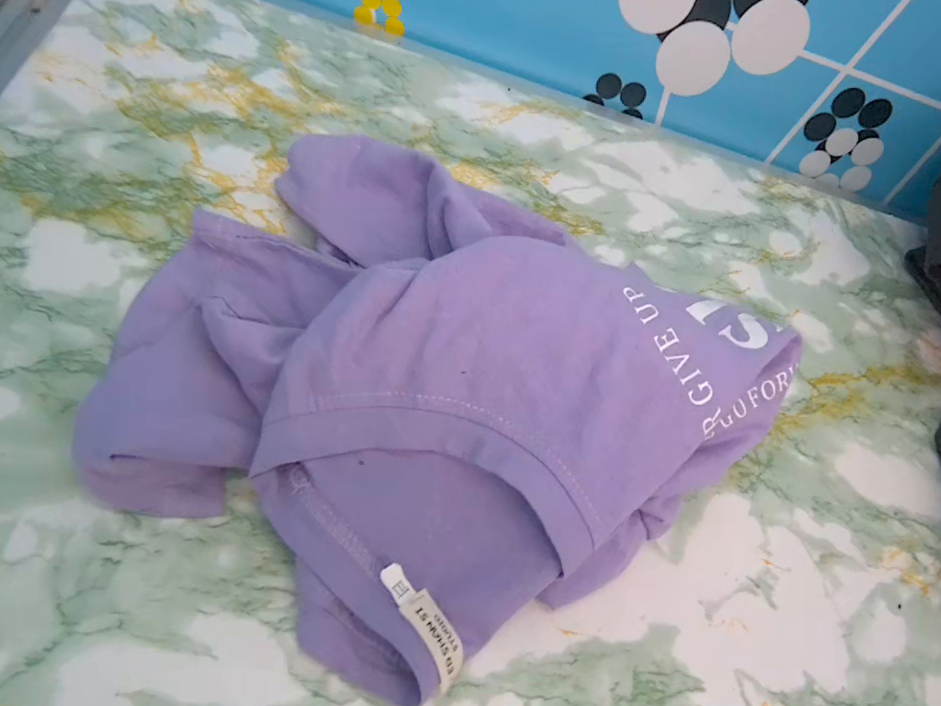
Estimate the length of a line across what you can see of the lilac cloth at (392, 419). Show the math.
Real size ≈ 27.5 cm
Edges: (139, 296), (643, 542)
Size in the image = √((643 - 139)² + (542 - 296)²) = 561 px
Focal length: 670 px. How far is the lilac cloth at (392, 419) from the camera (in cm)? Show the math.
Depth = focal length × real size / size in the image = 670 × 27.5 / 561 = 32.8 cm
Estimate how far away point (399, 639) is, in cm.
27.2
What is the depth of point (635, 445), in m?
0.30
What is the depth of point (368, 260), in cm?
37.3
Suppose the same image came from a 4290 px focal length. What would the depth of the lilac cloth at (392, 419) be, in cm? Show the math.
Depth = focal length × real size / size in the image = 4290 × 27.5 / 561 = 210.3 cm
